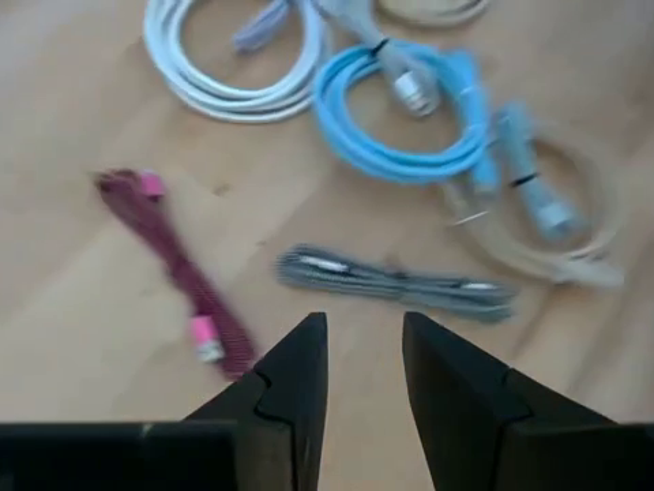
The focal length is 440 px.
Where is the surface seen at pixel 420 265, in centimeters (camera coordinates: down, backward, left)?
(1.5, -32.8, -6.9)

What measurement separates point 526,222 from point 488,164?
6.2cm

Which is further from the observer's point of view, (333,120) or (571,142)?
(571,142)

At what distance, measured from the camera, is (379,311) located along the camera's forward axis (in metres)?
0.315

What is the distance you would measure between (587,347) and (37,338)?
0.386 metres

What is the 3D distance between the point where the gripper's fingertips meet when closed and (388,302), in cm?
21.1

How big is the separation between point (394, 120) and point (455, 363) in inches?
12.14

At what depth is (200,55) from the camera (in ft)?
1.160

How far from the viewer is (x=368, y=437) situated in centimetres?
29.2

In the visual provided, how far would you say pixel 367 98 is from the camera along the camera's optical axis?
0.361 meters

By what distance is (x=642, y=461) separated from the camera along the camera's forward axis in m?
0.036

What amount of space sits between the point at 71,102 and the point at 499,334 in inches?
14.25

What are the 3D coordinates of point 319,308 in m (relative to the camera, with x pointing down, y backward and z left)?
(0.044, -0.310, 0.005)

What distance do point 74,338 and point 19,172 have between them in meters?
0.128

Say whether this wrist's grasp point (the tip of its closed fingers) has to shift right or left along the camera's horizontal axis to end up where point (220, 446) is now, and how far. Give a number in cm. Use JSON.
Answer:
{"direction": "left", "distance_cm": 1.8}

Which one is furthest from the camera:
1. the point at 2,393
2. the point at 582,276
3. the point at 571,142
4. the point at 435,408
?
the point at 571,142

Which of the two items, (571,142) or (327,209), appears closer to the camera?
(327,209)

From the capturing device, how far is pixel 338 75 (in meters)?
0.344

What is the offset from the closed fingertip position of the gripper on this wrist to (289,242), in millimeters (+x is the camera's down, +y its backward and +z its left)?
(-23, -211, 36)

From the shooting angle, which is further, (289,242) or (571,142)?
(571,142)

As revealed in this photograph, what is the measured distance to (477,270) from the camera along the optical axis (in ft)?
1.087

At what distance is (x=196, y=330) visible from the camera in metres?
0.287

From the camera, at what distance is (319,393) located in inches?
3.30

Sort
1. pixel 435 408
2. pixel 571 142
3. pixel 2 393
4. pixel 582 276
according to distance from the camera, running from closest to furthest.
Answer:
pixel 435 408 < pixel 2 393 < pixel 582 276 < pixel 571 142

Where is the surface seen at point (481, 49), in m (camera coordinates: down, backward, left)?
(-0.172, -0.390, -0.136)

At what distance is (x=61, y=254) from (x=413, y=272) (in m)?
0.247

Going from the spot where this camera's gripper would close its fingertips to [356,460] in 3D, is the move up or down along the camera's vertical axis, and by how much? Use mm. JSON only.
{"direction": "down", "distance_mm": 120}
